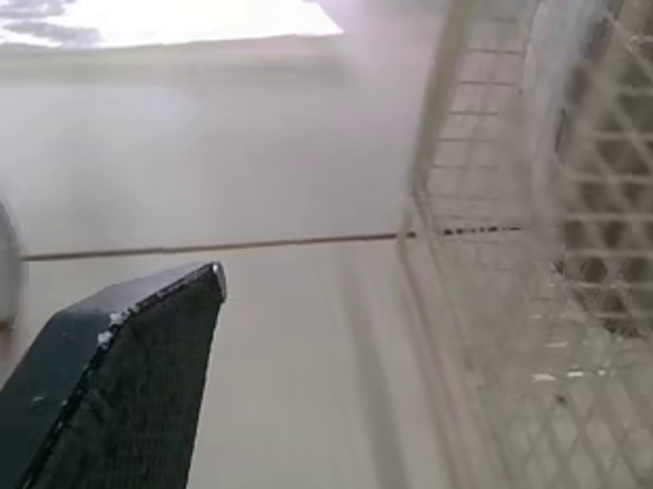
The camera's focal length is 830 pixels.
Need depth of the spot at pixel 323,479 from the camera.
about 0.264 metres
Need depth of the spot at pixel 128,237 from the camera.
about 0.334 metres
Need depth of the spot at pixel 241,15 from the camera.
about 0.471 metres
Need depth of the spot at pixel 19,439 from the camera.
about 0.064 metres
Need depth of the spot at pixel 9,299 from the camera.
about 0.258 metres
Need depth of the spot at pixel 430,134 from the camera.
about 0.311 metres
